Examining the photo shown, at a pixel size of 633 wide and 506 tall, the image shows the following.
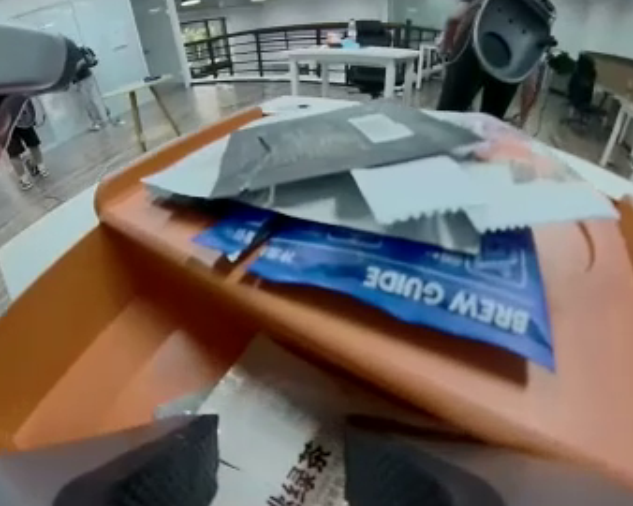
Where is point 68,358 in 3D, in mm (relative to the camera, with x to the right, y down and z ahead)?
(-136, 57, 115)

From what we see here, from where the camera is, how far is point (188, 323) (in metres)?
0.141

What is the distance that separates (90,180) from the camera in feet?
7.146

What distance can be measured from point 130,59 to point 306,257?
619.3cm

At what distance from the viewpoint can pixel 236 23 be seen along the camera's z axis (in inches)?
169.34

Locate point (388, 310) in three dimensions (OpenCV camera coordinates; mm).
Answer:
(17, 13, 65)

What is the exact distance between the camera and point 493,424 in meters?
0.051

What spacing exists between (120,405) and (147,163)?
12.6 centimetres

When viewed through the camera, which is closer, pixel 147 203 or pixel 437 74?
pixel 147 203

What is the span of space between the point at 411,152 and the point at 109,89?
235.40 inches

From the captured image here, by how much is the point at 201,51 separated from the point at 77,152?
10.062ft

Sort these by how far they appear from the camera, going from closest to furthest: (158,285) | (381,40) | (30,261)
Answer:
(158,285)
(30,261)
(381,40)

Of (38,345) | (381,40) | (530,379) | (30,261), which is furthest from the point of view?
(381,40)

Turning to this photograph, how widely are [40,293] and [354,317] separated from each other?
14.2 cm

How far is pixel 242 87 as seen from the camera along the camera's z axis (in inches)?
179.71

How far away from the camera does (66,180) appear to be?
7.433 ft

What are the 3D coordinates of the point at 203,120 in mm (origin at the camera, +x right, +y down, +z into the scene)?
(-1365, -1669, 3196)

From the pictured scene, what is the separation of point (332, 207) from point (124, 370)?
13.3cm

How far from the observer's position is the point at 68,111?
11.251 feet

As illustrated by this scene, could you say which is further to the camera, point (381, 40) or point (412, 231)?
point (381, 40)

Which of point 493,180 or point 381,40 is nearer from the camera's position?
point 493,180

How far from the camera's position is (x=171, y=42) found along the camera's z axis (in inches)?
165.52

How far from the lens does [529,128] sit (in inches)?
114.56
